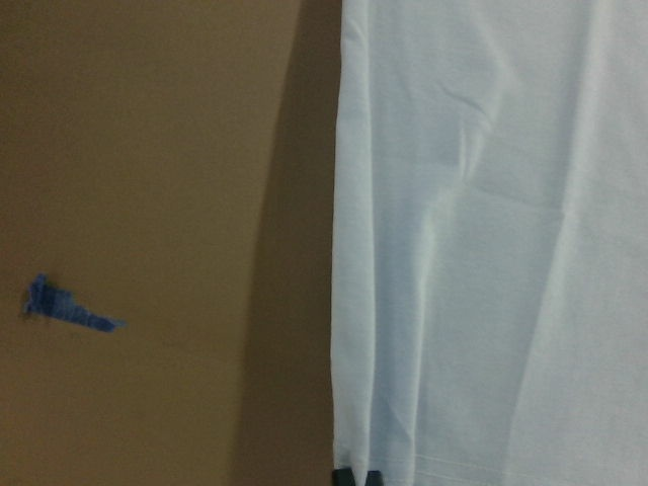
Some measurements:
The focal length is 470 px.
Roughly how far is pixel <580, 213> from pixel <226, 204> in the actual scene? 168 mm
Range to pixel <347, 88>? 201 mm
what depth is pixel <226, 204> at 183 mm
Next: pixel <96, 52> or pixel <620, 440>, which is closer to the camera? pixel <96, 52>
